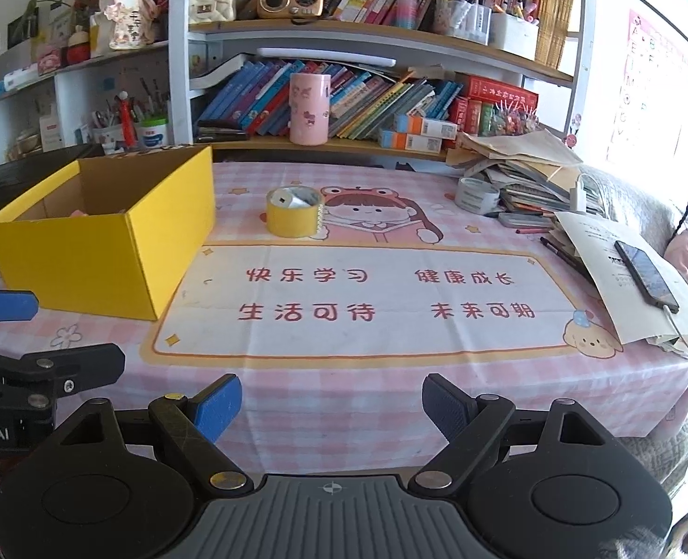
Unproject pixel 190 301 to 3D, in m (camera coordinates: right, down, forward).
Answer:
(-0.158, 0.021, 0.335)

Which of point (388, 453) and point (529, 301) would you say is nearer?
point (388, 453)

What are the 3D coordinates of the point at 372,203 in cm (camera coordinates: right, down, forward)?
(4.8, -12.7, 57.5)

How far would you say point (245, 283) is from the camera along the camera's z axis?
1.208 feet

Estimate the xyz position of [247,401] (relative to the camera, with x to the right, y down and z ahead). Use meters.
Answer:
(-0.080, 0.101, 0.269)

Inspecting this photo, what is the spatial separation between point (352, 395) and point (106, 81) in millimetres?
1178

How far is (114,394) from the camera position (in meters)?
0.27

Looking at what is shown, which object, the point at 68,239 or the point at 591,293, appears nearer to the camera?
the point at 68,239

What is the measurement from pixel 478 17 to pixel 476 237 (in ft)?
1.64

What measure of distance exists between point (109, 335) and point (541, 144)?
0.85 m

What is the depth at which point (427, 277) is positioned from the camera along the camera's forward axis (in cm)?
40.8

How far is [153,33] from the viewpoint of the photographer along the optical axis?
1.883ft

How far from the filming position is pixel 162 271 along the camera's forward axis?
0.31 meters

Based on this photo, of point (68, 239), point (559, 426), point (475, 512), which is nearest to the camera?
point (475, 512)

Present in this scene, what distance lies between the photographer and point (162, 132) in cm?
73.0

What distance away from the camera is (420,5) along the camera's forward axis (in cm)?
60.0

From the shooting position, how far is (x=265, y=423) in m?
0.29

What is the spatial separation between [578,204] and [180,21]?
2.891 ft

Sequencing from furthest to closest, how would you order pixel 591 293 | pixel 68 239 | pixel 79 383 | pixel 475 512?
1. pixel 591 293
2. pixel 68 239
3. pixel 79 383
4. pixel 475 512

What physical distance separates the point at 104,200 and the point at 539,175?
76.8 centimetres

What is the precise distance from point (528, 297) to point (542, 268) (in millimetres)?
97

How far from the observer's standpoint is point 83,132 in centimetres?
73.7

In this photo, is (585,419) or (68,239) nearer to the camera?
(585,419)
